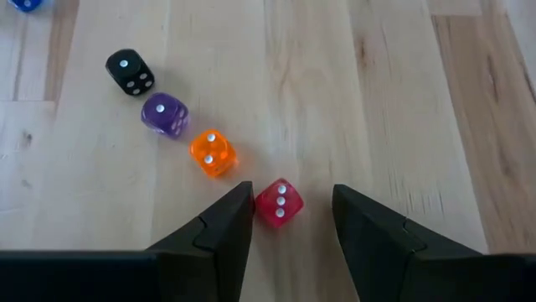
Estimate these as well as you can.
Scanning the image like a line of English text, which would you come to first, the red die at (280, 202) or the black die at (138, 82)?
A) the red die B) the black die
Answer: B
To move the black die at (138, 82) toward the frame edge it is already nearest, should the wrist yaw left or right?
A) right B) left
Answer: A
